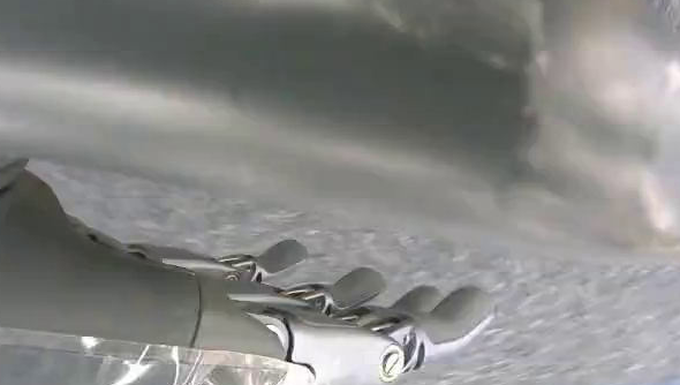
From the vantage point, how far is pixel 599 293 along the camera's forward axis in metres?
0.74

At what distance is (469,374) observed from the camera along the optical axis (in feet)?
2.62

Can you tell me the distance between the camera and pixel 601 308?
2.474 ft

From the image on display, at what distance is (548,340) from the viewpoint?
776mm
